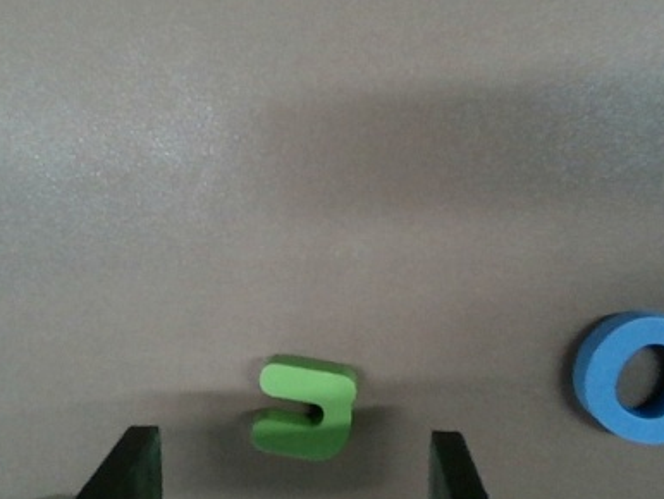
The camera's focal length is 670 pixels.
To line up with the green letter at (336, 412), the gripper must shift right.
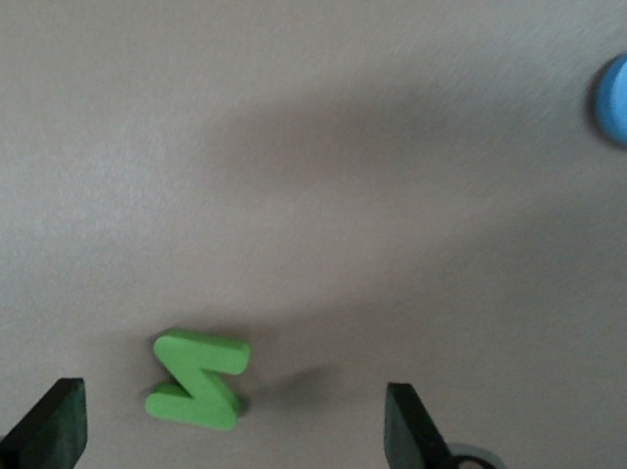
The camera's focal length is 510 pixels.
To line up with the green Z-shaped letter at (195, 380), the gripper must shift left.
